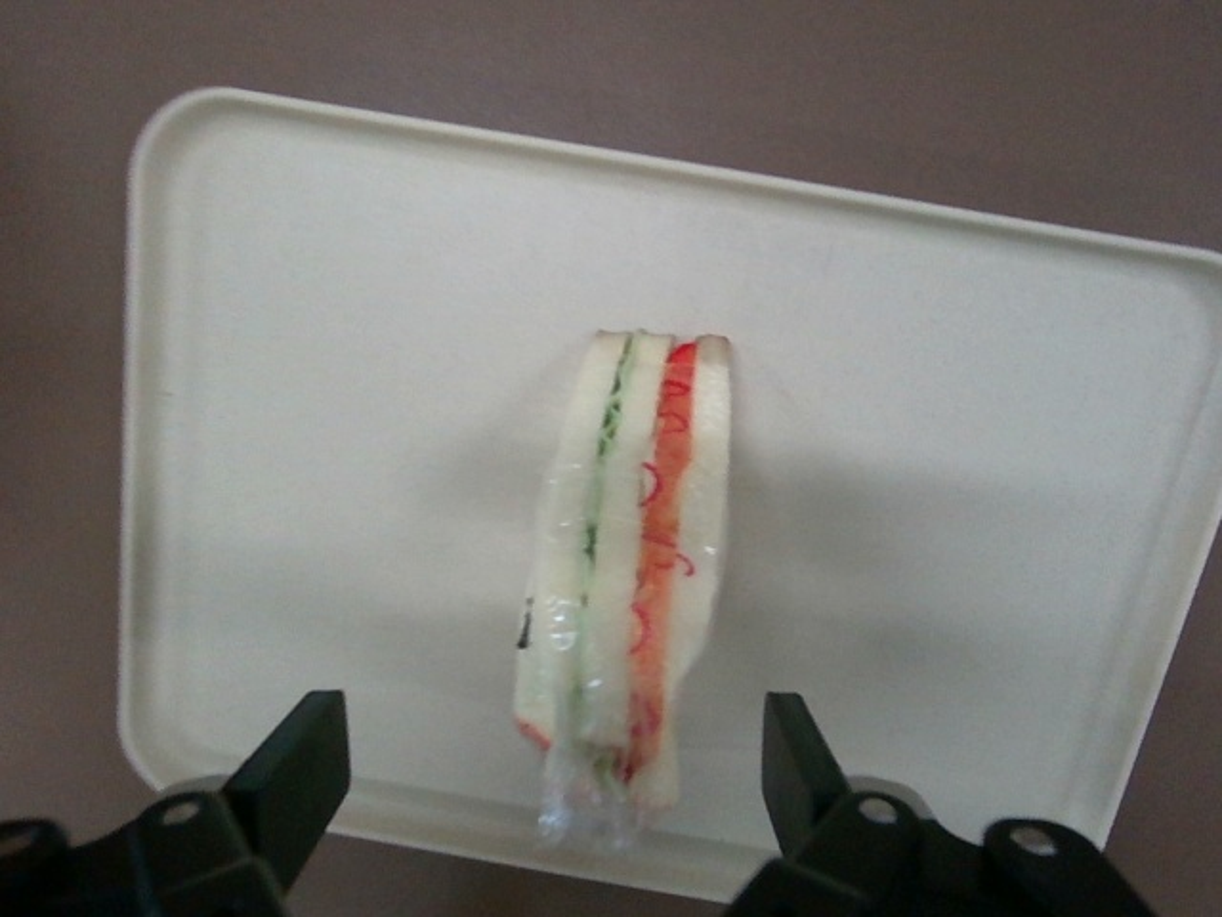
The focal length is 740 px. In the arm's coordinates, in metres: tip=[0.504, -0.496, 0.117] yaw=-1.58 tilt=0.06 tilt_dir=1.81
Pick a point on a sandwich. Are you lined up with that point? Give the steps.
Sandwich: at (631, 574)
Where the gripper would land: (579, 632)
Error right in the picture ≈ 0.014 m
Error up in the picture ≈ 0.015 m
Picture right, in the arm's axes = (cos(yaw), sin(yaw)) = (cos(-1.58), sin(-1.58)) = (-0.009, -1.000)
Picture up, in the arm's axes = (-sin(yaw), cos(yaw)) = (1.000, -0.009)
Move = error right × picture right + error up × picture up = 0.014 × (-0.009, -1.000) + 0.015 × (1.000, -0.009) = (0.015, -0.014) m
Target = tip + move = (0.504, -0.496) + (0.015, -0.014) = (0.519, -0.510) m
Length of the move = √(0.015² + (-0.014)²) = 0.021 m
Lined up (within 0.02 m)? 0.021 ≥ 0.02, so no
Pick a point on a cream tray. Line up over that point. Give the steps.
Cream tray: at (346, 383)
Where the gripper would land: (579, 632)
Error right in the picture ≈ -0.089 m
Error up in the picture ≈ 0.064 m
Picture right, in the arm's axes = (cos(yaw), sin(yaw)) = (cos(-1.58), sin(-1.58)) = (-0.009, -1.000)
Picture up, in the arm's axes = (-sin(yaw), cos(yaw)) = (1.000, -0.009)
Move = error right × picture right + error up × picture up = -0.089 × (-0.009, -1.000) + 0.064 × (1.000, -0.009) = (0.065, 0.088) m
Target = tip + move = (0.504, -0.496) + (0.065, 0.088) = (0.569, -0.408) m
Length of the move = √(0.065² + 0.088²) = 0.109 m
Lined up to begin with (within 0.02 m)? 0.109 ≥ 0.02, so no
